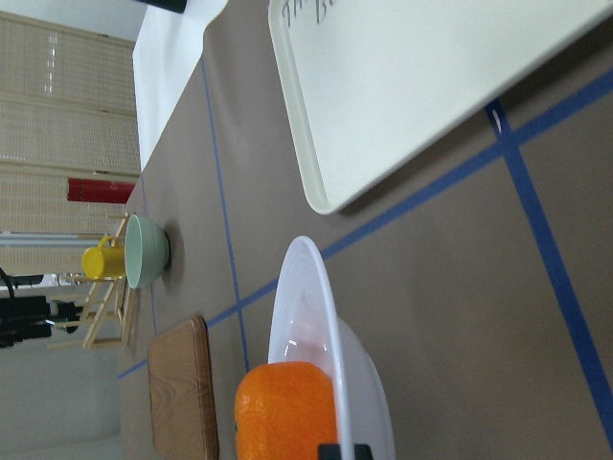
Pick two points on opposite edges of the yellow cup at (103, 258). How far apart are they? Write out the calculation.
True size ≈ 8.2 cm
Endpoints: (101, 239), (105, 277)
Size in the image = √((105 − 101)² + (277 − 239)²) = 38 px
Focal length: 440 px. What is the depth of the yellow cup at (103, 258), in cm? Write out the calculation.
Depth = focal length × true size / size in the image = 440 × 8.2 / 38 = 94.9 cm
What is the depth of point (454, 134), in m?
0.295
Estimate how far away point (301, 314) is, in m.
0.270
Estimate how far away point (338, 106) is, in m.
0.397
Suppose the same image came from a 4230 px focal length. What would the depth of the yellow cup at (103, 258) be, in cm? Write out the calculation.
Depth = focal length × true size / size in the image = 4230 × 8.2 / 38 = 912.8 cm
